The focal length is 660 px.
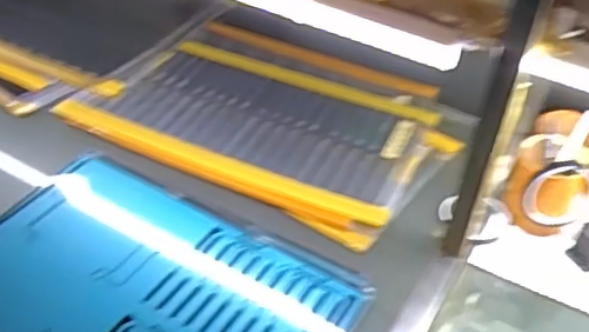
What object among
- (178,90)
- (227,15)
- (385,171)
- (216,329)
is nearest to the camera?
(216,329)

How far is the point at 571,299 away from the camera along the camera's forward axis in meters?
0.792

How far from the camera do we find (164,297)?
74.0 centimetres

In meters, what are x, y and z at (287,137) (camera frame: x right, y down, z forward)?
(-0.011, -0.043, 0.973)

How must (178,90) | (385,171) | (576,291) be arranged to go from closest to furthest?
1. (576,291)
2. (385,171)
3. (178,90)

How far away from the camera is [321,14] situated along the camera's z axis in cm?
69.7

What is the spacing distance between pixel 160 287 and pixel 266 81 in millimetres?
447

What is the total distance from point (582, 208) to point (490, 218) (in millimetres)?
111

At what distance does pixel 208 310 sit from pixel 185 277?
0.058 meters

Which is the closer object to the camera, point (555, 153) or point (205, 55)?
point (555, 153)

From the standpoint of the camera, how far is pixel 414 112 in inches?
41.12

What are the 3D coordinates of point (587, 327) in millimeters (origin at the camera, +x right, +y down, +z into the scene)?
(340, 188, 765)

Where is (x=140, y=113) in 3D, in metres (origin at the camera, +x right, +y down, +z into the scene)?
(-0.237, -0.080, 1.004)

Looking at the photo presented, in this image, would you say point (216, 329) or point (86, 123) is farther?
point (86, 123)

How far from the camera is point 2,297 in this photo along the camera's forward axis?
0.735 meters

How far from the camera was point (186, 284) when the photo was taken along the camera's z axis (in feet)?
2.487

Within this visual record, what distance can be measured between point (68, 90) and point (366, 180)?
500 mm

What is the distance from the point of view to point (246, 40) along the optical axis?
45.32 inches

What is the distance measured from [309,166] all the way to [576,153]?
1.144ft

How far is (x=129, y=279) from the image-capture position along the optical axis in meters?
0.762

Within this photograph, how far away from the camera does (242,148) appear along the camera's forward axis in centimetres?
96.3

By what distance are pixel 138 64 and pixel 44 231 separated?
0.395 m

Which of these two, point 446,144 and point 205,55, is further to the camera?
point 205,55
